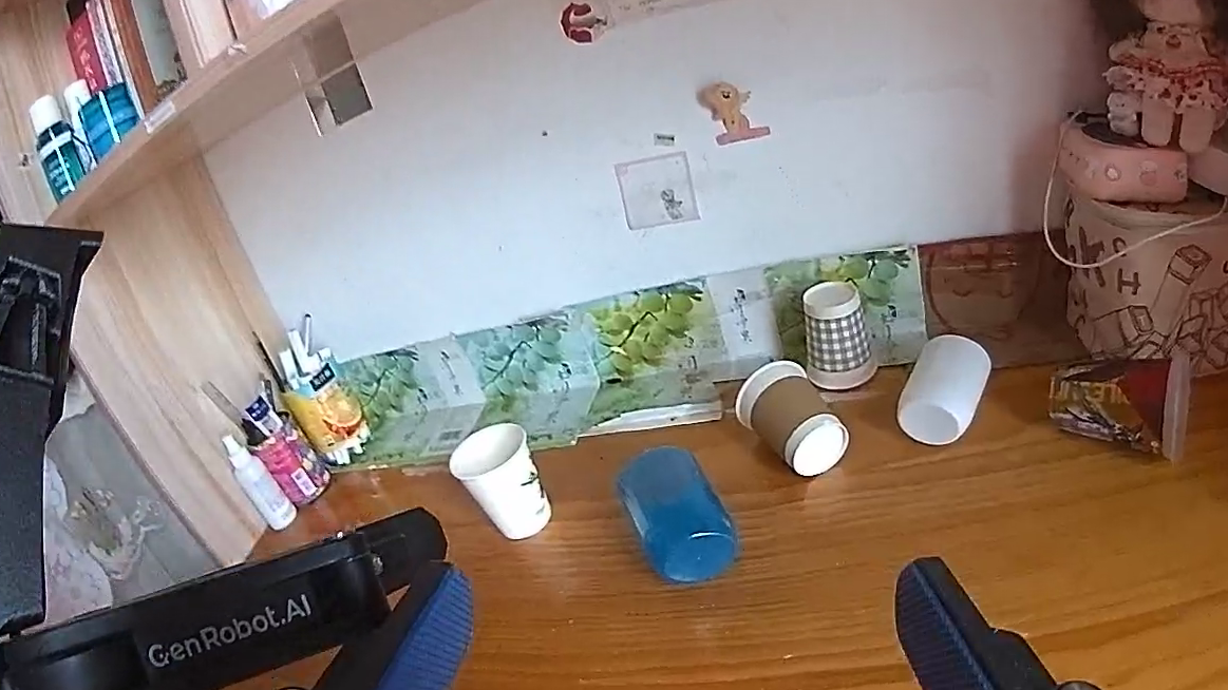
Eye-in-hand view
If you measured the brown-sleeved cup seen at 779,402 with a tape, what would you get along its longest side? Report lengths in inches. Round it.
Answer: Around 4 in
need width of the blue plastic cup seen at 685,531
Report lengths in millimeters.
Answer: Around 64 mm
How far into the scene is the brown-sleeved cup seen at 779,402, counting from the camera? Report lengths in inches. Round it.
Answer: Around 21 in
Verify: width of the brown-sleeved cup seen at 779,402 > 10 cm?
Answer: No
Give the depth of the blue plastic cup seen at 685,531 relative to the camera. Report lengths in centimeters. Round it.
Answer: Around 45 cm
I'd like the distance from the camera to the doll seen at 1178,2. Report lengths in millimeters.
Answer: Around 335 mm
